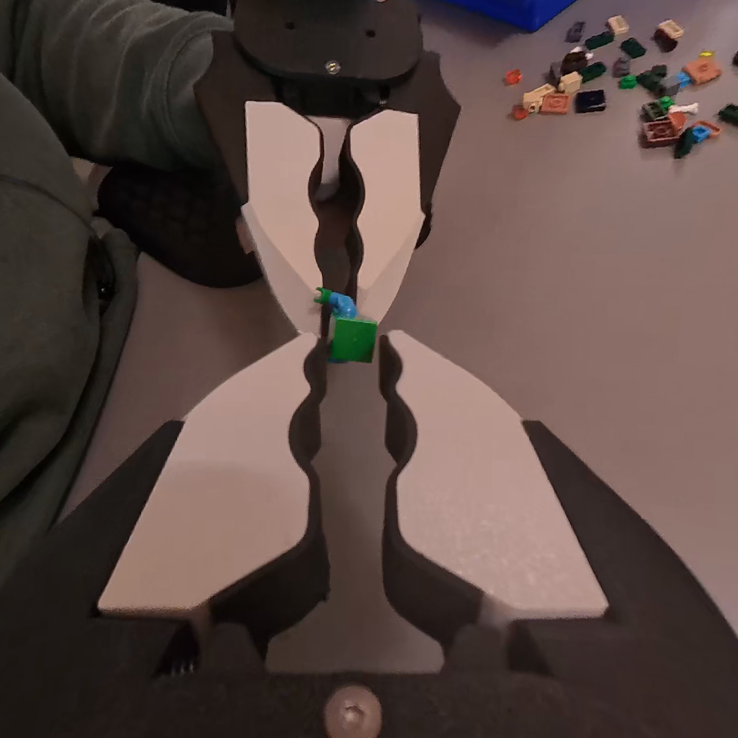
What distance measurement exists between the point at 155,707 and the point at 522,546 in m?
0.050

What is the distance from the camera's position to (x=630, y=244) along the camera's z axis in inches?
10.33

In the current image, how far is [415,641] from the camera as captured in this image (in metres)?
0.195

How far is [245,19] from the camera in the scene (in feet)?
0.588

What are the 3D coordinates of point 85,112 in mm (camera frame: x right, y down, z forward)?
(-194, -175, 329)

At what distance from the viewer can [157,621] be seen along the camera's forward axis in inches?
2.41

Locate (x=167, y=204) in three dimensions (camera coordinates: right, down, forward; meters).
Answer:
(-0.133, -0.108, 0.318)

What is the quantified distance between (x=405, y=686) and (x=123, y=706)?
0.095ft

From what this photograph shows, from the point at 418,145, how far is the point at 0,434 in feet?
0.708

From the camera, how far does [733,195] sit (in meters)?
0.265

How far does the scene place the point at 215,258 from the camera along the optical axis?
0.292 m

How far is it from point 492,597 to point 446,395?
4.5 centimetres

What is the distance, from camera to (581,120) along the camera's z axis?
31.1 centimetres

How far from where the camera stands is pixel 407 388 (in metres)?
0.104

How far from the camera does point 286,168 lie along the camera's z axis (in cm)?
17.3

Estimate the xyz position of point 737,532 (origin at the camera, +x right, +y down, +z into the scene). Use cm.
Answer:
(14.0, 6.2, 19.3)
